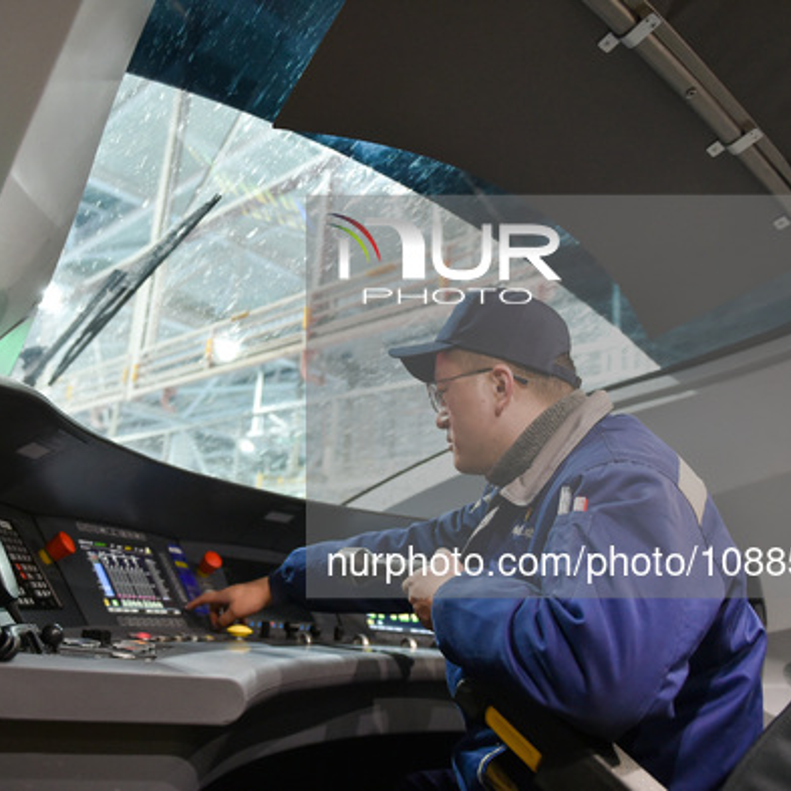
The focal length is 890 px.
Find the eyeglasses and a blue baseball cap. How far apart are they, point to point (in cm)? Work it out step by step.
Eyeglasses: at (441, 391), depth ≈ 135.3 cm
Blue baseball cap: at (498, 335), depth ≈ 130.3 cm
Difference across the image ≈ 11.2 cm
Depth difference = 135.3 - 130.3 = 5.0 cm
Distance = √(difference across the image² + depth difference²) = √(11.2² + 5.0²) = 12.3 cm
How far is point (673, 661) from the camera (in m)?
0.88
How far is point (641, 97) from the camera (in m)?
1.50
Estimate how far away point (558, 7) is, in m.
1.35
